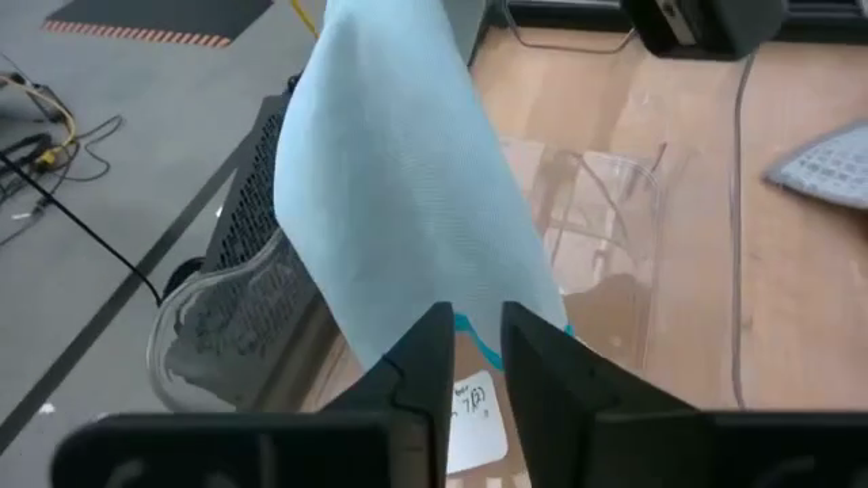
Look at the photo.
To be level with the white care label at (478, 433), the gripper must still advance 6 cm.
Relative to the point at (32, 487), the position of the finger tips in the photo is higher.
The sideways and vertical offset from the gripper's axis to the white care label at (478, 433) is 1 cm to the right and 9 cm down.
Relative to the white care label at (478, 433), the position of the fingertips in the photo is higher.
